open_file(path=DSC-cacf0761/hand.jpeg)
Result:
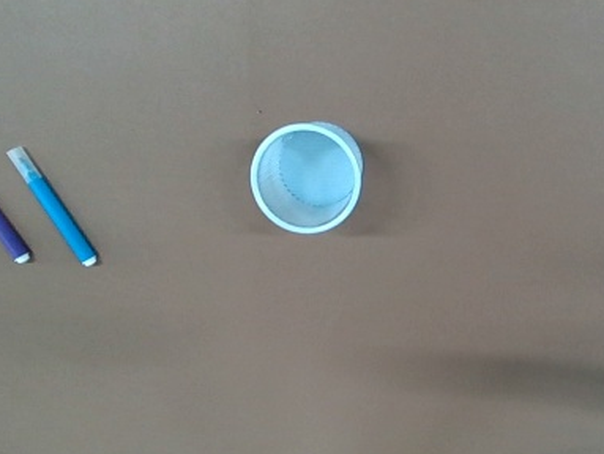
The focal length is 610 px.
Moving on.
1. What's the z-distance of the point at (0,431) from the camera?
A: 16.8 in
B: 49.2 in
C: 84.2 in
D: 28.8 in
D
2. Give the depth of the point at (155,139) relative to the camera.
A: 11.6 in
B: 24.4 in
B
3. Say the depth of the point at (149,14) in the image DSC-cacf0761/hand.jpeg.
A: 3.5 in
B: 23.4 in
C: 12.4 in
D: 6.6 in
B
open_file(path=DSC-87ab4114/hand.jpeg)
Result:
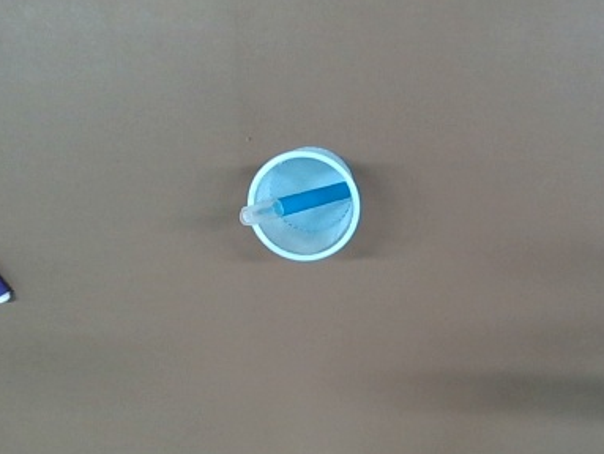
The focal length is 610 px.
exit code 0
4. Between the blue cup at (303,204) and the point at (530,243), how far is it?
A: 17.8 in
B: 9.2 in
B
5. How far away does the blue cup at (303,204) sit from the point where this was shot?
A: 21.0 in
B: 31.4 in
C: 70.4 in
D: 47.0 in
A
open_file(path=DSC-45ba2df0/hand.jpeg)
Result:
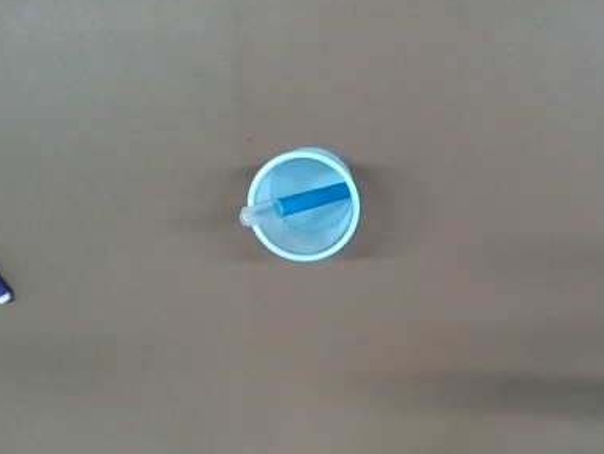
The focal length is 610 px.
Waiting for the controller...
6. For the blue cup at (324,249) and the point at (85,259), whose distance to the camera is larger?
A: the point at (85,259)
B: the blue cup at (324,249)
A
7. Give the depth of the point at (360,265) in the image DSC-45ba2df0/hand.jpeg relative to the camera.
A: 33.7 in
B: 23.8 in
B
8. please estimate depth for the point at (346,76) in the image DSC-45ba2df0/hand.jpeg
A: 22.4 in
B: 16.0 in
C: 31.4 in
A
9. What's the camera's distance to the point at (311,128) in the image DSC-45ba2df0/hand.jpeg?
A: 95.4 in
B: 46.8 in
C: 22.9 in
C
